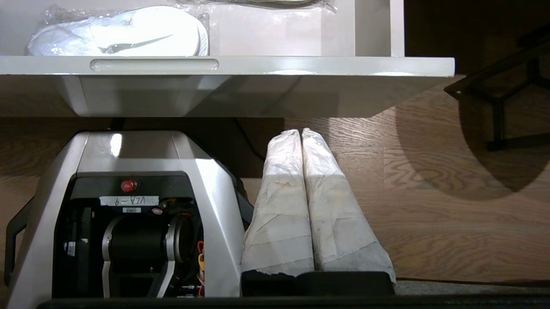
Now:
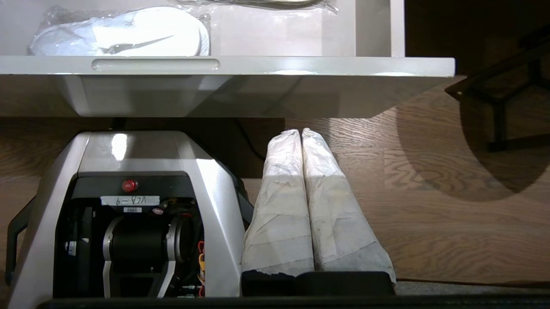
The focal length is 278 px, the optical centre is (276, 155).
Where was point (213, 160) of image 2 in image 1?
[212, 160]
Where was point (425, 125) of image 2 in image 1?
[424, 125]
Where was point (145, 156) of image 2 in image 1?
[143, 156]
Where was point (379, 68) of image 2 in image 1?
[378, 67]
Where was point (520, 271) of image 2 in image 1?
[519, 270]
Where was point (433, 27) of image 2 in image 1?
[432, 26]
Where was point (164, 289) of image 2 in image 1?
[164, 289]
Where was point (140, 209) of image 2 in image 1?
[139, 209]
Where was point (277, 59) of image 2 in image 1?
[276, 59]
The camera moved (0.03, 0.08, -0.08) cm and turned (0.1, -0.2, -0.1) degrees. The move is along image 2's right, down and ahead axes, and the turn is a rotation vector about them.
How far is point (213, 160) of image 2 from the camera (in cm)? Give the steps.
Same point in image 1: (212, 160)
Lens distortion: small
Corrected for the turn = (212, 160) rotated by (-0.1, 0.2, 0.1) degrees = (213, 160)
Shift in x = 213 − 213 = 0 px, too small to triangulate
Depth ≈ 60.0 cm
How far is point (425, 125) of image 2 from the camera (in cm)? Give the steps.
Same point in image 1: (424, 125)
Lens distortion: small
Corrected for the turn = (424, 125) rotated by (-0.1, 0.2, 0.1) degrees = (425, 126)
Shift in y = 126 − 125 = 1 px, too small to triangulate
Depth ≈ 83.5 cm
